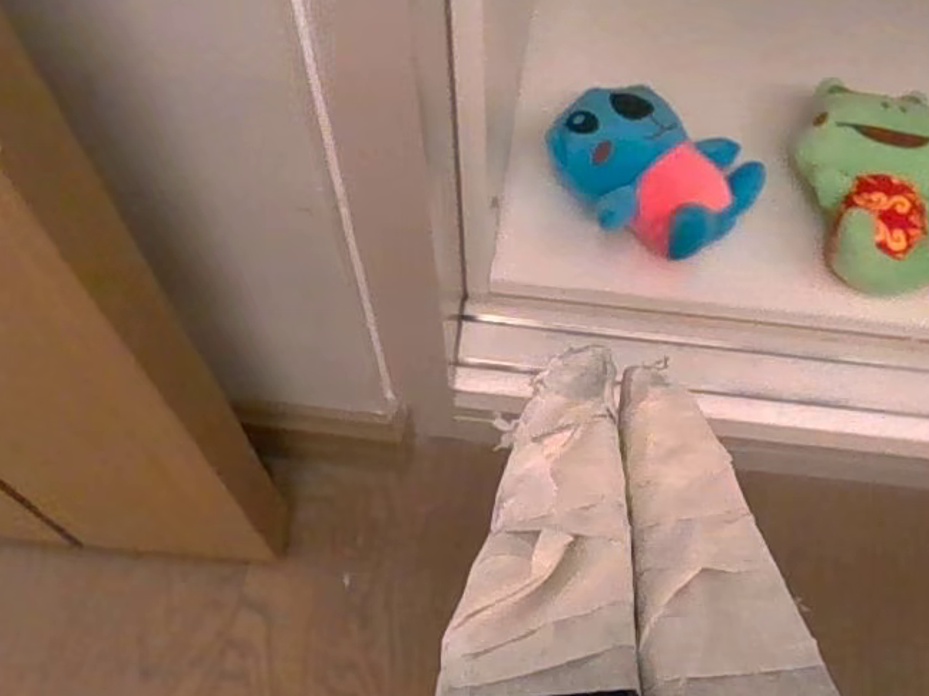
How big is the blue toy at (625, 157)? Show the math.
Actual size ~ 17.0 cm
Opposite edges: (559, 115), (732, 225)
Size in the image = sqrt((732 - 559)**2 + (225 - 115)**2) = 205 px
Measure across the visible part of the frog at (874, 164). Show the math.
Actual size ~ 17.8 cm
Opposite edges: (852, 91), (913, 291)
Size in the image = sqrt((913 - 852)**2 + (291 - 91)**2) = 209 px
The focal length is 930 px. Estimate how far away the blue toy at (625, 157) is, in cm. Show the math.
Depth = focal length * actual size / size in the image = 930 * 17.0 / 205 = 77.1 cm
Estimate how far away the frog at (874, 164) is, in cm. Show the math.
Depth = focal length * actual size / size in the image = 930 * 17.8 / 209 = 79.2 cm
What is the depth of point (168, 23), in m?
0.403
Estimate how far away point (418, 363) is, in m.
0.697
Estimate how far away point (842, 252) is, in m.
0.755
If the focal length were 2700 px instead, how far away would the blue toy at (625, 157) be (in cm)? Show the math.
Depth = focal length * actual size / size in the image = 2700 * 17.0 / 205 = 223.9 cm
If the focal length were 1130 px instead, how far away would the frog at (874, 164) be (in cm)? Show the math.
Depth = focal length * actual size / size in the image = 1130 * 17.8 / 209 = 96.2 cm
